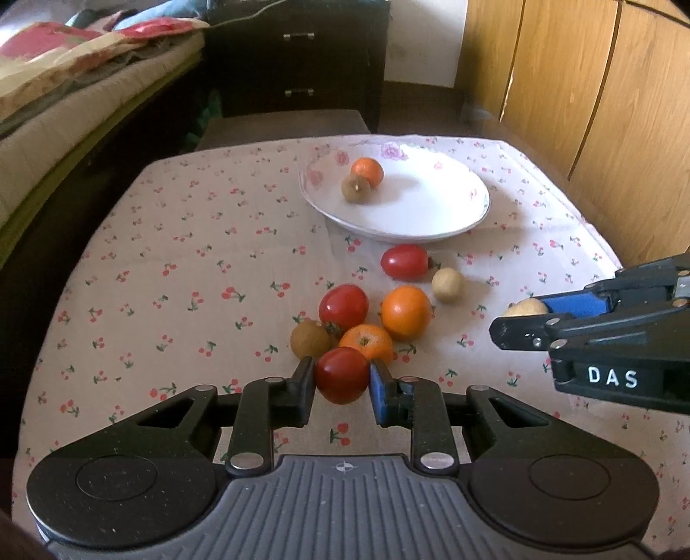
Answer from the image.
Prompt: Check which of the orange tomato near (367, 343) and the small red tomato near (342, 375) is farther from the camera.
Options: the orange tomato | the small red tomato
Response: the orange tomato

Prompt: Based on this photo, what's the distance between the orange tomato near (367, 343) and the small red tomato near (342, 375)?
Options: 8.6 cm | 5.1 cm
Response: 5.1 cm

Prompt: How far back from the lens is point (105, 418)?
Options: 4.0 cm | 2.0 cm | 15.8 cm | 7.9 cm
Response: 15.8 cm

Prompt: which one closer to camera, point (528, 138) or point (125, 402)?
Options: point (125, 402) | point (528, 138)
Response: point (125, 402)

